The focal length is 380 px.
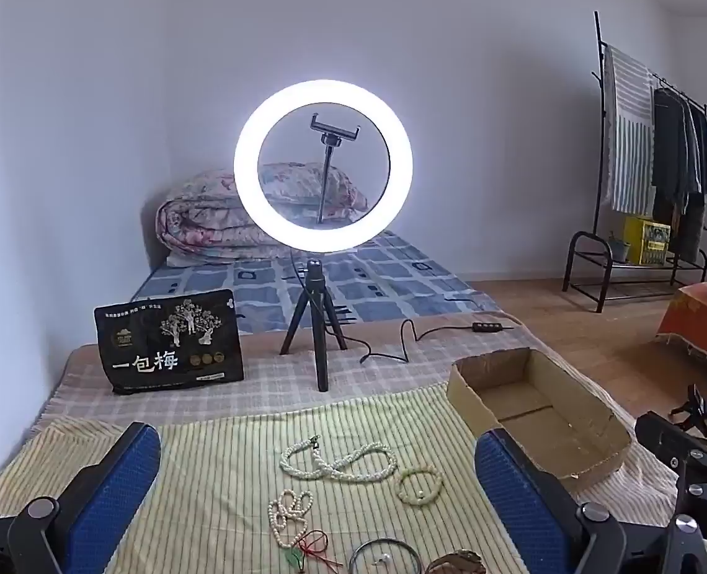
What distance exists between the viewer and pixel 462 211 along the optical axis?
1.977m

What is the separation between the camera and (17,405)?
388 millimetres

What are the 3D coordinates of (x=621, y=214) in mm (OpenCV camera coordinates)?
(1715, -493, 1966)

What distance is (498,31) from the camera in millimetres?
1653

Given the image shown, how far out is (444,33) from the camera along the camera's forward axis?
5.315 feet

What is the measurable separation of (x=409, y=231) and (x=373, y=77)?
80.5 cm

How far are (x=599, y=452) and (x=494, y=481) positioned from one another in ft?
1.546

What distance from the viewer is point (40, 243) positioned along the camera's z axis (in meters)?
0.507

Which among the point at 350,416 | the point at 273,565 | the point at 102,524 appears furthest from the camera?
the point at 350,416

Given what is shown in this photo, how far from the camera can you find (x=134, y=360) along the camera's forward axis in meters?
0.523

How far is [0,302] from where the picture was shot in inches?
15.01

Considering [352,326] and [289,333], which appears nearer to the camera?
[289,333]

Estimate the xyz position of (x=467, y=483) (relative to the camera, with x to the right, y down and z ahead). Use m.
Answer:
(0.141, 0.229, 0.397)

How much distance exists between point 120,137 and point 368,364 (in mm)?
950

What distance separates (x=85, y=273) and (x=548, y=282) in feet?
7.607

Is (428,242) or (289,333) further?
(428,242)

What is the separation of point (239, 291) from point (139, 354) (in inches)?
19.66

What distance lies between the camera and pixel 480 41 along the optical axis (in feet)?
5.450

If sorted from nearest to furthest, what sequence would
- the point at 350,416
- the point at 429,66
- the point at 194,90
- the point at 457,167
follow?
1. the point at 350,416
2. the point at 194,90
3. the point at 429,66
4. the point at 457,167

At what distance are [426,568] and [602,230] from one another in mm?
2346

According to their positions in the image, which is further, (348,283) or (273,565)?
(348,283)

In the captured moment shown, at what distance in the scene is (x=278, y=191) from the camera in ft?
4.029

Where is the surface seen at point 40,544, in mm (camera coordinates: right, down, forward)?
(-59, 49, 41)
